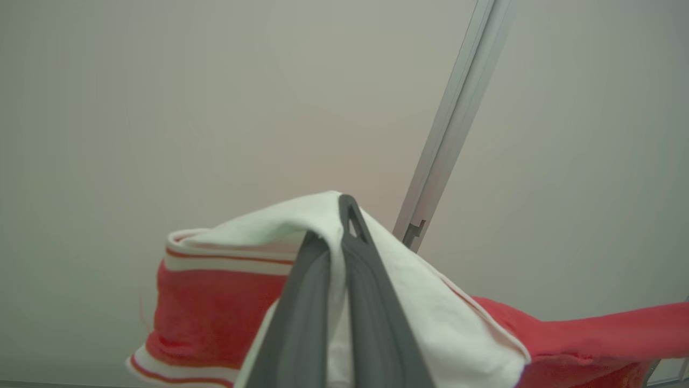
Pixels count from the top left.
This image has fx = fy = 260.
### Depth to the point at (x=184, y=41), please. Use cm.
about 32.1 cm

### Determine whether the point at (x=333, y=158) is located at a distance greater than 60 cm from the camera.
no

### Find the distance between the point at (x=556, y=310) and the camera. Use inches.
about 24.6 in

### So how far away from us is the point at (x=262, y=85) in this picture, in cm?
about 35.4 cm

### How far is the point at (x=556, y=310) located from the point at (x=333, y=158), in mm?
about 679 mm

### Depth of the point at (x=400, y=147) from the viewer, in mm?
about 418 mm

